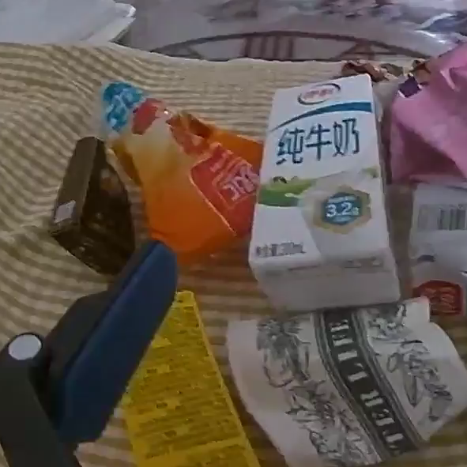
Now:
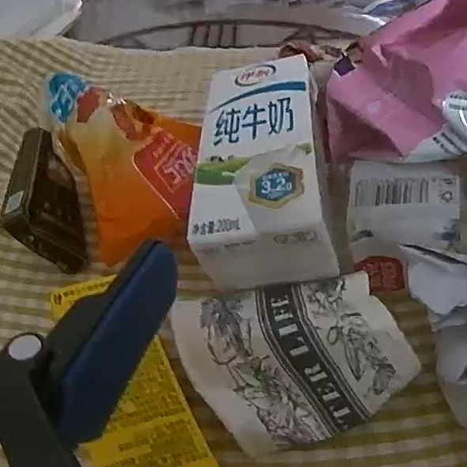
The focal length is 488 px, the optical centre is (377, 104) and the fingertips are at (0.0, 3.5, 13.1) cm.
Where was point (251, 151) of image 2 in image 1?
[316, 172]
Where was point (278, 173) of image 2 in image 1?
[344, 197]
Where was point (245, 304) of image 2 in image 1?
[303, 327]
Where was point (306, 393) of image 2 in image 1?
[361, 418]
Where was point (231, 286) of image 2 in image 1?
[290, 307]
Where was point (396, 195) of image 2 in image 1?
[460, 220]
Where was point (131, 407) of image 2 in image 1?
[185, 429]
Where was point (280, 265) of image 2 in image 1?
[341, 288]
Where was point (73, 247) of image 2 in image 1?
[123, 259]
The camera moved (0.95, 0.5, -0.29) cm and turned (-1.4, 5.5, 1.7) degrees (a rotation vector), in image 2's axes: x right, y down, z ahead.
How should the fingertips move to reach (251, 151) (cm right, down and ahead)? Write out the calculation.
In image 1: (316, 172)
Lens distortion: too large to triangulate
Depth by eye ≈ 20.4 cm
Right of the camera = (x − centre x) × depth ÷ focal length = (251 − 377) × 20.4 ÷ 488 = -5.3 cm
Down from the camera = (y − centre y) × depth ÷ focal length = (151 − 104) × 20.4 ÷ 488 = 2.0 cm
Offset = (right, down, depth) − fingertips = (-5.3, 2.0, 20.4) − (0.0, 3.5, 13.1) = (-5.3, -1.5, 7.3) cm
Would closing now pinch that exact spot? no
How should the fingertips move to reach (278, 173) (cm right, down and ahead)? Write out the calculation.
In image 1: (344, 197)
Lens distortion: too large to triangulate
Depth by eye ≈ 19.3 cm
Right of the camera = (x − centre x) × depth ÷ focal length = (278 − 377) × 19.3 ÷ 488 = -3.9 cm
Down from the camera = (y − centre y) × depth ÷ focal length = (173 − 104) × 19.3 ÷ 488 = 2.7 cm
Offset = (right, down, depth) − fingertips = (-3.9, 2.7, 19.3) − (0.0, 3.5, 13.1) = (-3.9, -0.8, 6.2) cm
Would closing now pinch that exact spot? no
